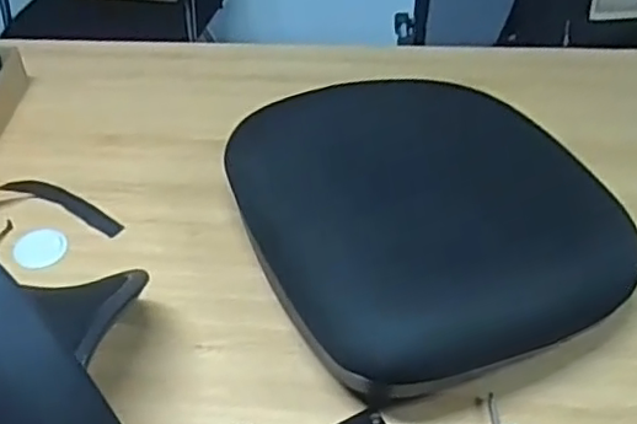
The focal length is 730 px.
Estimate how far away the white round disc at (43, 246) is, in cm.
93.7
